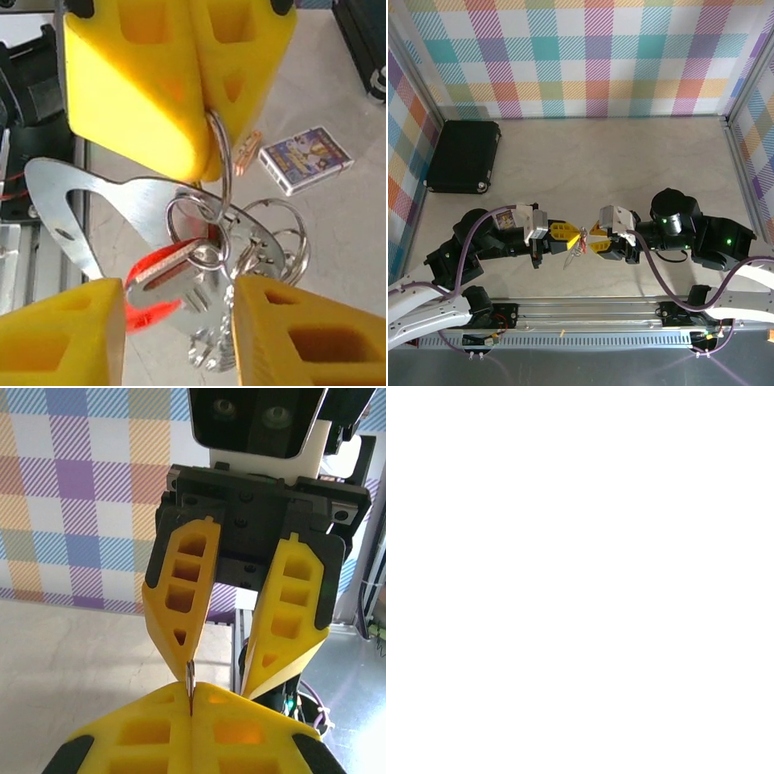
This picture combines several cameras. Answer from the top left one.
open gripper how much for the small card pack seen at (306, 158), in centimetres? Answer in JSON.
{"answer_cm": 6.0}
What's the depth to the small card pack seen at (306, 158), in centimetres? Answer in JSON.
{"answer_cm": 52.8}
